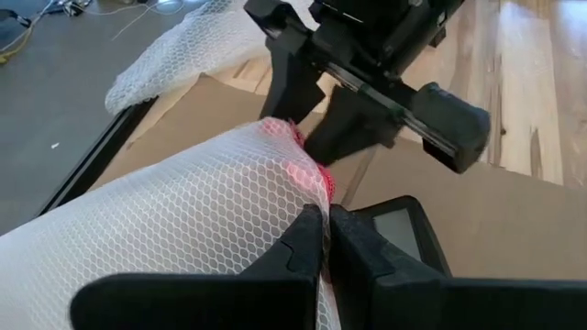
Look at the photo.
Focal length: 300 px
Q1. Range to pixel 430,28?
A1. It's about 17.2 centimetres away.

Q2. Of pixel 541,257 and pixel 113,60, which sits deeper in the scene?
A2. Pixel 113,60 is further.

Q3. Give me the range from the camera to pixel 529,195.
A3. The camera is 26.9 centimetres from pixel 529,195.

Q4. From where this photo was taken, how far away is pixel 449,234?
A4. Estimated at 26.2 centimetres.

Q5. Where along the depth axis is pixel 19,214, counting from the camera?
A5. It's 154.8 centimetres away.

